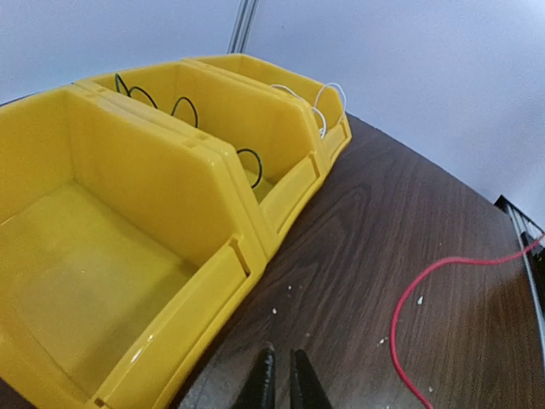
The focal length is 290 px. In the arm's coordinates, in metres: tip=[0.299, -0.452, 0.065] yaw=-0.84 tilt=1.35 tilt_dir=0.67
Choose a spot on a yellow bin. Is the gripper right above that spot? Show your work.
Yellow bin: pixel (131, 253)
Spot straight below the gripper: (255, 396)
Offset right in the image ~ -0.085 m
Offset up in the image ~ 0.070 m
Image right, in the arm's axes = (cos(yaw), sin(yaw)) = (cos(-0.84), sin(-0.84)) = (0.667, -0.745)
Image up, in the arm's axes = (-sin(yaw), cos(yaw)) = (0.745, 0.667)
Move = offset right * image right + offset up * image up = -0.085 * (0.667, -0.745) + 0.070 * (0.745, 0.667) = (-0.005, 0.110) m
Goal = tip + move = (0.299, -0.452) + (-0.005, 0.110) = (0.294, -0.342) m
Distance to move = sqrt((-0.005)**2 + 0.110**2) = 0.110 m
Lined up (within 0.02 m)? 0.110 >= 0.02, so no
